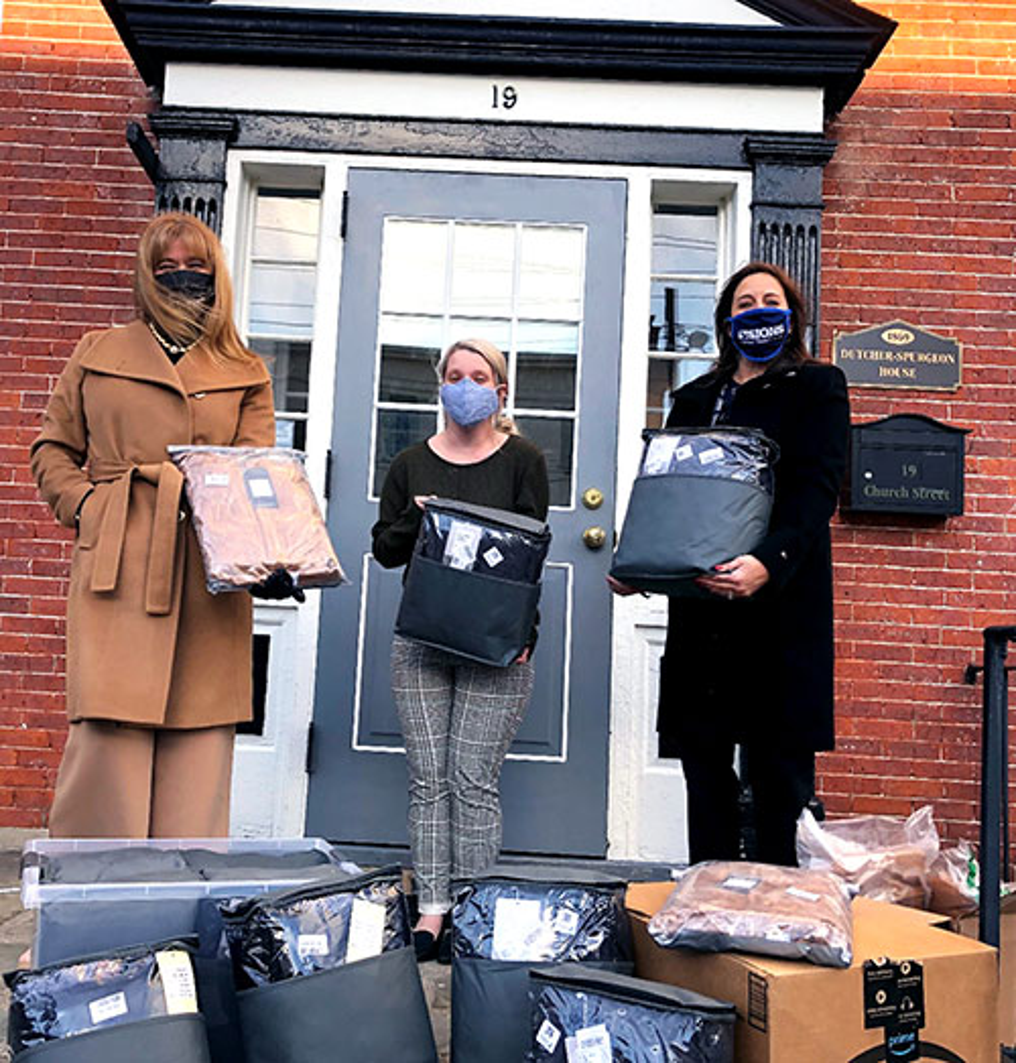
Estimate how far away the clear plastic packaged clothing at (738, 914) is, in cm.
208.8
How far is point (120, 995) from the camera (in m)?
1.854
